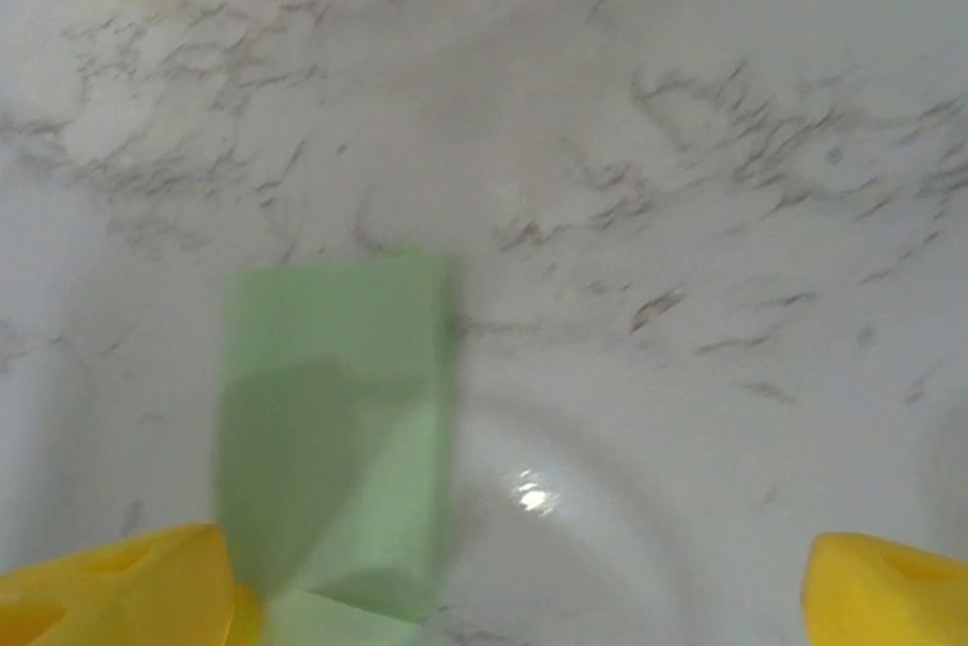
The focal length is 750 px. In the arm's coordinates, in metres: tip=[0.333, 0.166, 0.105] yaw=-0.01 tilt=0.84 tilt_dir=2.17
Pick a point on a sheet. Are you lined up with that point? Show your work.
Sheet: at (334, 389)
Spot straight below the gripper: (740, 518)
Gap right in the picture ≈ -0.127 m
Gap up in the picture ≈ 0.034 m
Picture right, in the arm's axes = (cos(yaw), sin(yaw)) = (cos(-0.01), sin(-0.01)) = (1.000, -0.010)
Picture up, in the arm's axes = (-sin(yaw), cos(yaw)) = (0.010, 1.000)
Move = gap right · picture right + gap up · picture up = -0.127 · (1.000, -0.010) + 0.034 · (0.010, 1.000) = (-0.127, 0.035) m
Target = tip + move = (0.333, 0.166) + (-0.127, 0.035) = (0.206, 0.201) m
Length of the move = √((-0.127)² + 0.035²) = 0.132 m
Lined up (within 0.02 m)? 0.132 ≥ 0.02, so no
